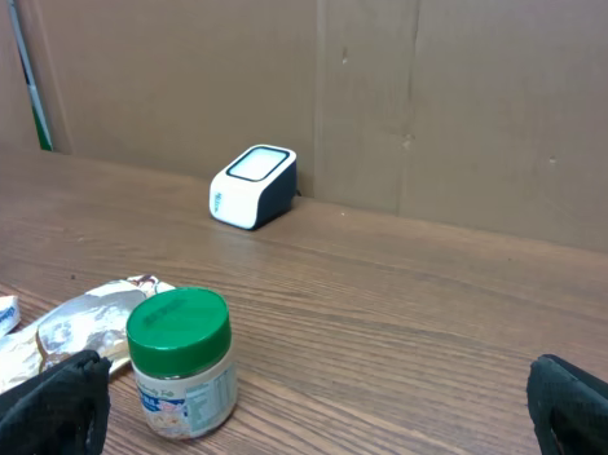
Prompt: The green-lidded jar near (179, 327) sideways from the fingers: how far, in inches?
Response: 3.8 inches to the left

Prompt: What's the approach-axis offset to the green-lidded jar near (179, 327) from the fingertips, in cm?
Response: 14.3 centimetres

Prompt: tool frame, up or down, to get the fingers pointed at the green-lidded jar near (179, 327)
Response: down

